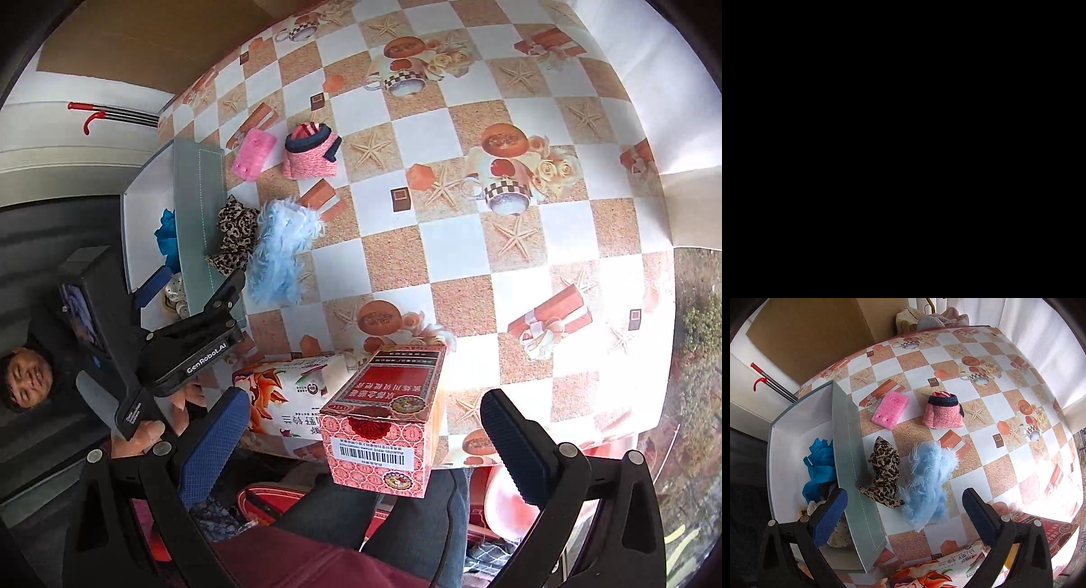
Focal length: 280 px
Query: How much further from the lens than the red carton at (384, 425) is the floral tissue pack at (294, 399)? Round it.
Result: Around 13 cm
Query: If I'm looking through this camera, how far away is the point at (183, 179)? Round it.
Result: Around 28 cm
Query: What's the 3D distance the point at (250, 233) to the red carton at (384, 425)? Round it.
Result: Around 28 cm
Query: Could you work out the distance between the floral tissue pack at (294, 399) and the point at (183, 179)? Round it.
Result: Around 31 cm
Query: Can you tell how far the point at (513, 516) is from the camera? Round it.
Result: Around 43 cm
